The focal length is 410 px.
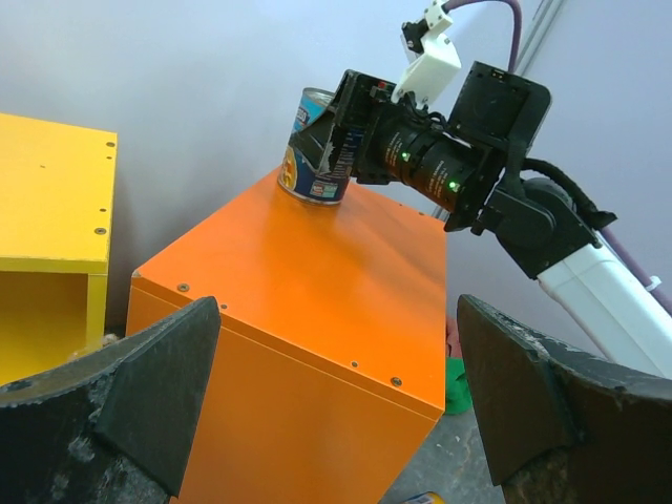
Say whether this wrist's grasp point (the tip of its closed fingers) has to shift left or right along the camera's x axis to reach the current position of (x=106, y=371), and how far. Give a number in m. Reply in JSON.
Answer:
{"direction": "left", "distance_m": 0.046}

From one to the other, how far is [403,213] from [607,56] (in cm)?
50.6

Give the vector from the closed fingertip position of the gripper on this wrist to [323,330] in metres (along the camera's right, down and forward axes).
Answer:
(-0.011, 0.040, 0.157)

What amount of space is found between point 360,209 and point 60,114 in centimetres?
36.9

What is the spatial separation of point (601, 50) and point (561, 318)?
495 mm

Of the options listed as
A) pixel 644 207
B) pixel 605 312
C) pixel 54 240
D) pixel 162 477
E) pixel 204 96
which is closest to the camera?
pixel 162 477

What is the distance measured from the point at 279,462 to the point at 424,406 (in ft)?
0.466

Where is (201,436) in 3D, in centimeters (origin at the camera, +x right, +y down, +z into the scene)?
(-12.1, 15.9, 34.9)

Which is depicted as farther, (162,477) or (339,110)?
(339,110)

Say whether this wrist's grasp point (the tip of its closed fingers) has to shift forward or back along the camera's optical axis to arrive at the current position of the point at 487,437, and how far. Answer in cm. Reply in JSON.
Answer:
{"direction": "back", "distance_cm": 3.3}

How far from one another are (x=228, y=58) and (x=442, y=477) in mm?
690

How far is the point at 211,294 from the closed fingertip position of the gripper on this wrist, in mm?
175

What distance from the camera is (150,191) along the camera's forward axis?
577 millimetres

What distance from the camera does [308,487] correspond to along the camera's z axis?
13.64 inches

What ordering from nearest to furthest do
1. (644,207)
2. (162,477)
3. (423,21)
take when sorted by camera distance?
(162,477), (423,21), (644,207)

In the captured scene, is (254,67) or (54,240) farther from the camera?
(254,67)

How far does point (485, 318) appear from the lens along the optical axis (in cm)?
11.8

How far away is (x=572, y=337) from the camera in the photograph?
78.4cm

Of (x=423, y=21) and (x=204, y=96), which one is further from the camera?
(x=204, y=96)

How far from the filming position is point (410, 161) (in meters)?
0.365

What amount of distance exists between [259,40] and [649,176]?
650 millimetres

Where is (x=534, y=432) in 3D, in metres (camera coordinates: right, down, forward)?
(0.042, 0.039, 0.088)

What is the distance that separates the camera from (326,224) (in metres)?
0.449

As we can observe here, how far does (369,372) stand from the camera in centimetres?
28.6

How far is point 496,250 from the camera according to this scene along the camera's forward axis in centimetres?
90.5

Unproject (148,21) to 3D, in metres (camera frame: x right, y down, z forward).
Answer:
(-0.222, -0.264, 0.465)

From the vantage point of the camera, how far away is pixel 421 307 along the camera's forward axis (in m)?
0.376
